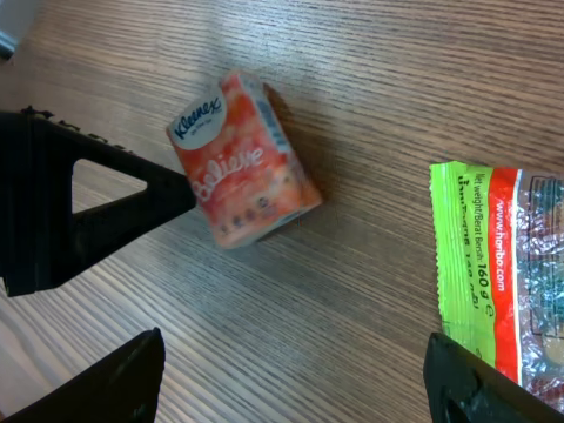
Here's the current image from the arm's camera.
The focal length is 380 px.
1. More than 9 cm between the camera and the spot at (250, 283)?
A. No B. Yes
B.
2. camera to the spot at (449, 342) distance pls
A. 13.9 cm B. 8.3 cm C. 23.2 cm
B.
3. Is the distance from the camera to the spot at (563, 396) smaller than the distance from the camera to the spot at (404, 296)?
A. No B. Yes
B.
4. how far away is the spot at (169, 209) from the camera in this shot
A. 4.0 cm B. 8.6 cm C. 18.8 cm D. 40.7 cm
C.
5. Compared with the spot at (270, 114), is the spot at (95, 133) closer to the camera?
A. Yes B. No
B.
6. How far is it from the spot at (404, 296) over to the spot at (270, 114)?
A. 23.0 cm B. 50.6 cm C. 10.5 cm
C.
